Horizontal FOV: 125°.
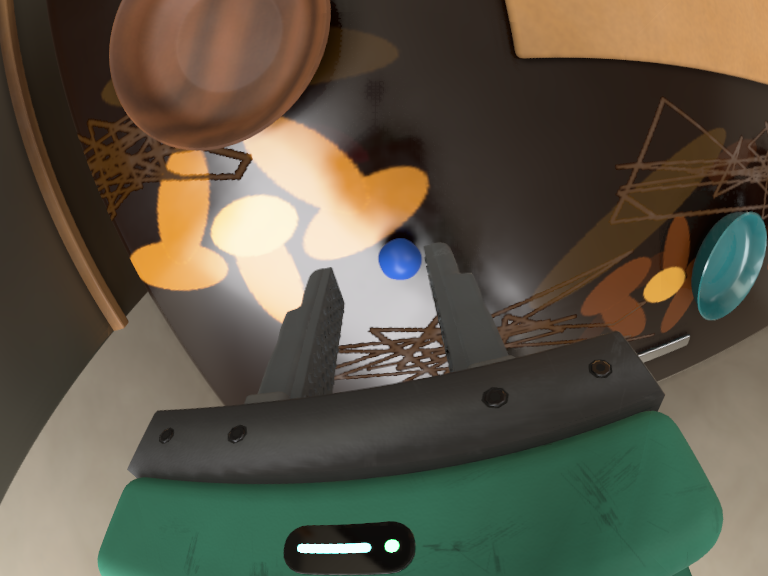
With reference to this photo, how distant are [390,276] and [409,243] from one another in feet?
0.07

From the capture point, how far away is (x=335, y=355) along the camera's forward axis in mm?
125

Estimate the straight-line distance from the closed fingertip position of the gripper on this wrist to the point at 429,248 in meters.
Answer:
0.03

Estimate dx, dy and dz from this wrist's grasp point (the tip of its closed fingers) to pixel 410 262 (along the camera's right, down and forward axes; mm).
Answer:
(16, -9, 50)

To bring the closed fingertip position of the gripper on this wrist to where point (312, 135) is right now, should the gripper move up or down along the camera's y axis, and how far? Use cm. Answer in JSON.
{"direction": "up", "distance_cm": 8.2}

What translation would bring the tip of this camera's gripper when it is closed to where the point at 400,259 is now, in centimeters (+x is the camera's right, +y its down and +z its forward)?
(1.0, -1.1, 4.9)

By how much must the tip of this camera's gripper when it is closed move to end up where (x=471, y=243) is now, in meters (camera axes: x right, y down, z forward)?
(0.057, -0.024, 0.070)

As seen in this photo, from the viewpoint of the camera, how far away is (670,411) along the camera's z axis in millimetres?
1263

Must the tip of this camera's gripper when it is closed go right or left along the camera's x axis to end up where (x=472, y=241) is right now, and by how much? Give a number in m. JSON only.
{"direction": "right", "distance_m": 0.058}

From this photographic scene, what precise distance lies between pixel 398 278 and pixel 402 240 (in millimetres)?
23

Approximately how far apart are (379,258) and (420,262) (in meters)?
0.03

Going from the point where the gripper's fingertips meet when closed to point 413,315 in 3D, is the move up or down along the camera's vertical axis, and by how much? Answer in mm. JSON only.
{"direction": "down", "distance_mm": 25}

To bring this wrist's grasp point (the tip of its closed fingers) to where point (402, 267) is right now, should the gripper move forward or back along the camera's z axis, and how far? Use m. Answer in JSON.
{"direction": "forward", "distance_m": 0.050}

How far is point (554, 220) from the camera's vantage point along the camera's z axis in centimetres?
21.5

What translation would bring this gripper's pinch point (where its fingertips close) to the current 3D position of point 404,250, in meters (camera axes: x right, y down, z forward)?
(0.013, -0.016, 0.051)

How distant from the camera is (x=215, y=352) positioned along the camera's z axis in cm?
26.7

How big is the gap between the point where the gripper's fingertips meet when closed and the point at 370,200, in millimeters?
72

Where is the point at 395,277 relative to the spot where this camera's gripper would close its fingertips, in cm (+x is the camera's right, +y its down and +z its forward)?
(0.7, -0.1, 5.6)

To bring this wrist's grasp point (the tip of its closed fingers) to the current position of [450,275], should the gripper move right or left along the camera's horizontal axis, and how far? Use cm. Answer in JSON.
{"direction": "right", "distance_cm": 2.3}

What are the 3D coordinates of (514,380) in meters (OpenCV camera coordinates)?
(0.024, 0.017, 0.059)
